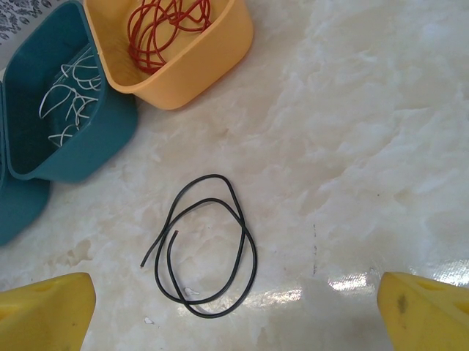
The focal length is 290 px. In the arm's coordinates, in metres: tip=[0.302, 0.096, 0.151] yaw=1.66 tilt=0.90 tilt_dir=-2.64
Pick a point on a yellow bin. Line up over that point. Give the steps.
Yellow bin: pixel (198, 58)
Spot straight below the gripper: (323, 284)
Gap right in the image: about -0.081 m
Gap up in the image: about 0.198 m
Image right, in the arm's axes = (cos(yaw), sin(yaw)) = (cos(1.66), sin(1.66)) = (-0.089, 0.996)
Image up, in the arm's axes = (-sin(yaw), cos(yaw)) = (-0.996, -0.089)
Move = gap right * image right + gap up * image up = -0.081 * (-0.089, 0.996) + 0.198 * (-0.996, -0.089) = (-0.190, -0.098) m
Goal = tip + move = (0.302, 0.096) + (-0.190, -0.098) = (0.112, -0.002) m
Length of the move = sqrt((-0.190)^2 + (-0.098)^2) = 0.214 m
Lined up before the move (within 0.02 m)? 0.214 >= 0.02, so no
